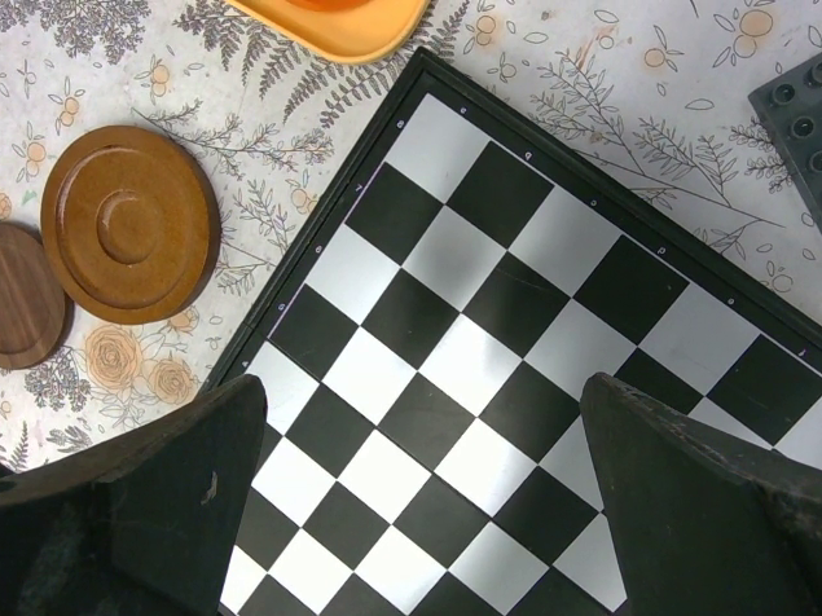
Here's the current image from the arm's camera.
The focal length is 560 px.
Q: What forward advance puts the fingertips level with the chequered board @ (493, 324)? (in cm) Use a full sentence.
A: The forward distance from the fingertips along the tool axis to the chequered board @ (493, 324) is 8.2 centimeters.
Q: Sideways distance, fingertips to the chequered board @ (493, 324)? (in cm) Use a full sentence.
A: In the left-right direction, the chequered board @ (493, 324) is displaced from the claw by 3.2 centimeters right.
